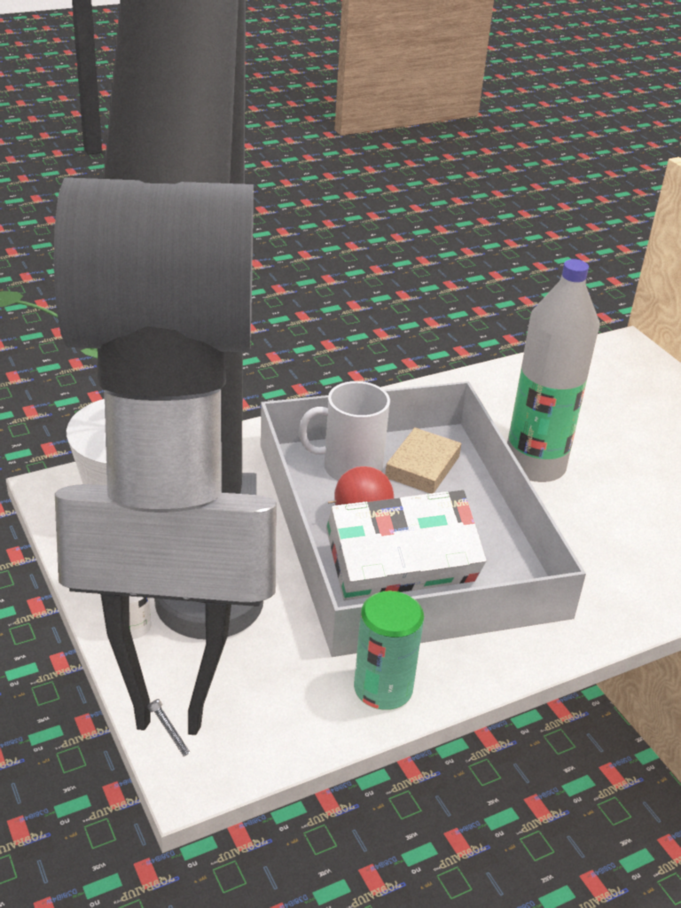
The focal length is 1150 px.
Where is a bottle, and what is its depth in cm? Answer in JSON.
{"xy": [553, 376], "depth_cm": 147.3}
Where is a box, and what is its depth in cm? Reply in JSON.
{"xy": [423, 460], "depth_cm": 155.4}
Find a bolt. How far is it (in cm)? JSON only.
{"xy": [168, 726], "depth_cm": 74.3}
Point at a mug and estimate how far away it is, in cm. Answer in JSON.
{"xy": [351, 431], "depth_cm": 149.2}
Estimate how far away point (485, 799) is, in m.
2.058
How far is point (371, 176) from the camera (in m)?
4.128
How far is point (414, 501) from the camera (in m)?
1.395
